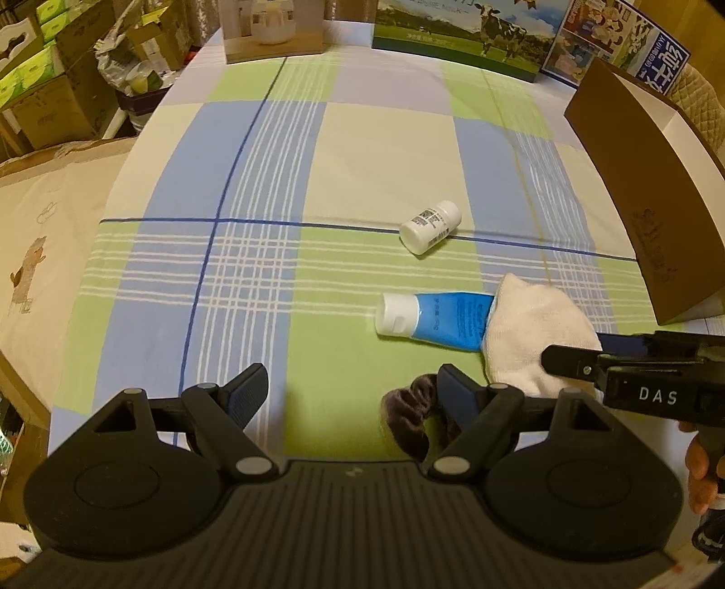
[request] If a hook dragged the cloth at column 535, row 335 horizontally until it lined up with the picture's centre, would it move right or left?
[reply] left
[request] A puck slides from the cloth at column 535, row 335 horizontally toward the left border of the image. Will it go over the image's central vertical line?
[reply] yes
